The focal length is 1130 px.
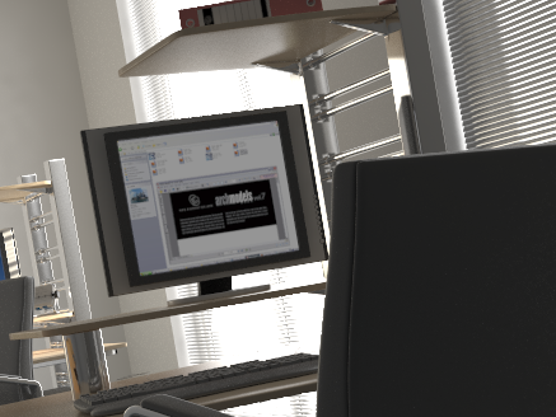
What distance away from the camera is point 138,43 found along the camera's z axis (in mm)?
6390

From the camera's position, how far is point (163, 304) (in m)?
6.40

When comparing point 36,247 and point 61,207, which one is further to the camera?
point 36,247

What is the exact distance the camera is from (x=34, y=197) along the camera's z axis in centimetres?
538

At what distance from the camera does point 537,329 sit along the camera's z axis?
5.14 feet

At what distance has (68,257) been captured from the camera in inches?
197

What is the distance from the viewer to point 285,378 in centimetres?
205

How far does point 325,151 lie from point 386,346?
1.64m

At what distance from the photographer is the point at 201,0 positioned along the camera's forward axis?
5.65m

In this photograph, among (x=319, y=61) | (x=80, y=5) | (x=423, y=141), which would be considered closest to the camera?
(x=423, y=141)

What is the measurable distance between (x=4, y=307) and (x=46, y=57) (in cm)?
347

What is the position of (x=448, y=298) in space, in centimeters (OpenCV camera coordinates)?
(22, 11, 142)

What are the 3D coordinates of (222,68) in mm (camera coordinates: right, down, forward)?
(-140, -355, 2901)

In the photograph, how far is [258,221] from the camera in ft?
8.58

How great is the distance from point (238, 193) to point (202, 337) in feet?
11.8

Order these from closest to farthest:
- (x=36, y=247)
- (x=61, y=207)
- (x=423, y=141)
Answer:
(x=423, y=141), (x=61, y=207), (x=36, y=247)

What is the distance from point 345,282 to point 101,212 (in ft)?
4.30

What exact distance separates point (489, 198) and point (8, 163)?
5726mm

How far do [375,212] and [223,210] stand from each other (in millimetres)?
1314

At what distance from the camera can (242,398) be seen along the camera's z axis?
1.89 metres

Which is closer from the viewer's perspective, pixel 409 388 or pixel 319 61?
pixel 409 388

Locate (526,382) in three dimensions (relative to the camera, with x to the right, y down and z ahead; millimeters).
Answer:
(348, 243, 1554)

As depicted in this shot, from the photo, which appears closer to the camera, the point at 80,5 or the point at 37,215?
the point at 37,215
